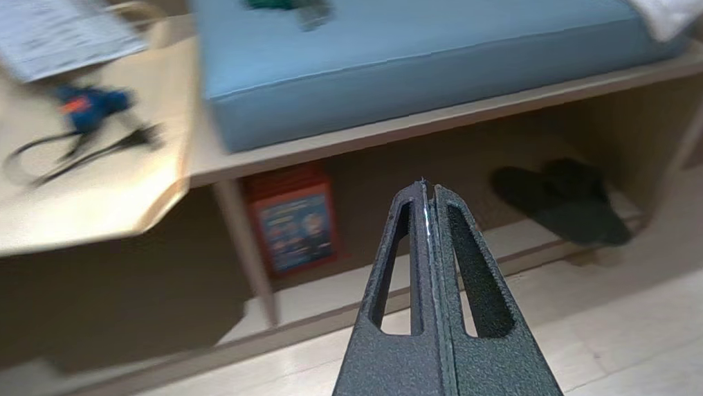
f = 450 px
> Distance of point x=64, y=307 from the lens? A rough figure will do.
Roughly 0.85 m
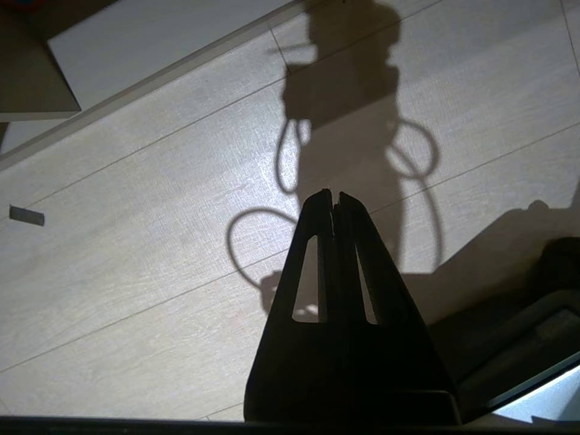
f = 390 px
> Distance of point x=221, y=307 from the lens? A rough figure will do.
Roughly 0.56 m
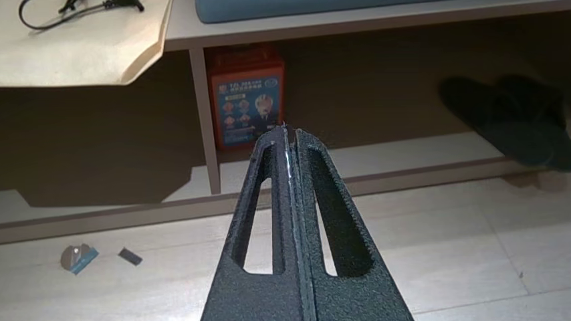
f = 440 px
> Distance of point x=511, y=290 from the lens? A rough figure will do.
Roughly 0.81 m
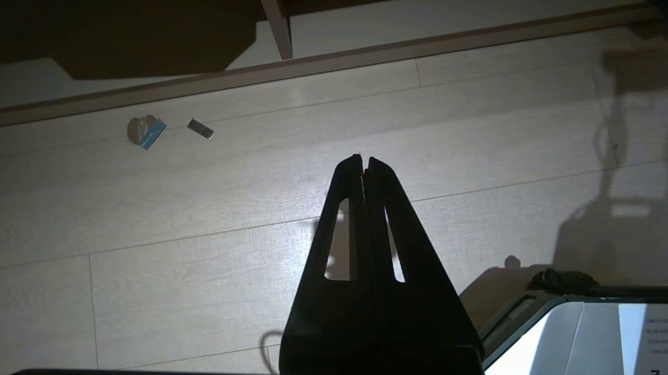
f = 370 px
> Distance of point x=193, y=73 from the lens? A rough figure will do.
Roughly 0.59 m
